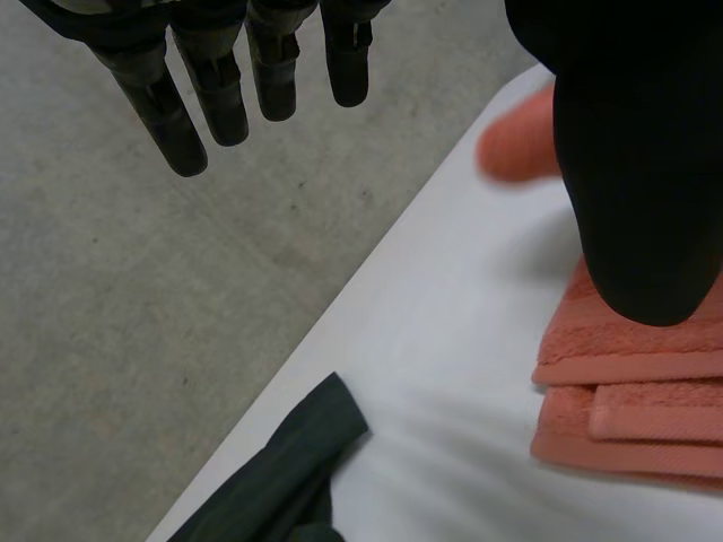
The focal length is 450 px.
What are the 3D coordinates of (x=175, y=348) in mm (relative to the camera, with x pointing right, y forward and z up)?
(-267, 632, -105)

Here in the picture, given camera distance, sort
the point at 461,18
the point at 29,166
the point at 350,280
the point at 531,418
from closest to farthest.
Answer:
1. the point at 531,418
2. the point at 29,166
3. the point at 350,280
4. the point at 461,18

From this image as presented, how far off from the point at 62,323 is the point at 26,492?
210 millimetres

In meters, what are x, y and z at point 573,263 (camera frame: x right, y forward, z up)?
(0.170, 0.356, 0.009)

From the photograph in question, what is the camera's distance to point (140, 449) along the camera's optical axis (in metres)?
0.604

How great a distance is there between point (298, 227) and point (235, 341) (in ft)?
0.680

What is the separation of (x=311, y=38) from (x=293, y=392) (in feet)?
1.922

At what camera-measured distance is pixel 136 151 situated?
621 millimetres

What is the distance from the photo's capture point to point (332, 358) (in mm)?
566

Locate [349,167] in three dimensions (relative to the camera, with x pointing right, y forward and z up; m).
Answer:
(-0.023, 0.776, 0.188)

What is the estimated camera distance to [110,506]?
0.583 metres

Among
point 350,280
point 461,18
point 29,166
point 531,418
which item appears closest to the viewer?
point 531,418

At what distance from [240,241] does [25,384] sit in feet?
1.077

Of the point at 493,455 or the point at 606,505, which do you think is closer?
the point at 606,505

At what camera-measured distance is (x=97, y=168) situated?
1.962 ft

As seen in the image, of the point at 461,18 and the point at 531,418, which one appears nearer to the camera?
the point at 531,418

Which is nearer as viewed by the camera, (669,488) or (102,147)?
(669,488)

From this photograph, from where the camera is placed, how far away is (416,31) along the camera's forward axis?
861 mm

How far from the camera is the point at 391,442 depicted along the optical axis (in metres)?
0.360

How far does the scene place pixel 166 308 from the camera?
2.063 feet

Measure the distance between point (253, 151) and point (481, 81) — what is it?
0.529 m

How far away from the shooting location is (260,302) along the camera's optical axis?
0.692 meters

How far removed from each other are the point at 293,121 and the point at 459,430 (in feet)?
1.911
